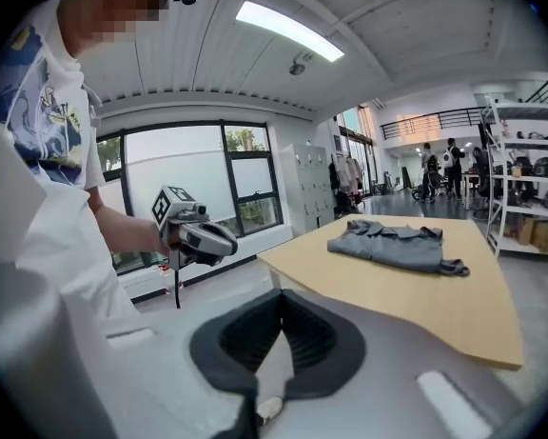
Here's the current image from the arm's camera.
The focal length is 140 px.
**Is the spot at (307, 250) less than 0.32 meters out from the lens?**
No

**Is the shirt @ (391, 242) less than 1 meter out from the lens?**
Yes

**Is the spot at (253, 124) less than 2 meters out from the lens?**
No

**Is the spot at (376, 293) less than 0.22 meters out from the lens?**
No

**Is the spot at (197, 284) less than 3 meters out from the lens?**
Yes

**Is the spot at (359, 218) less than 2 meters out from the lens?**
Yes

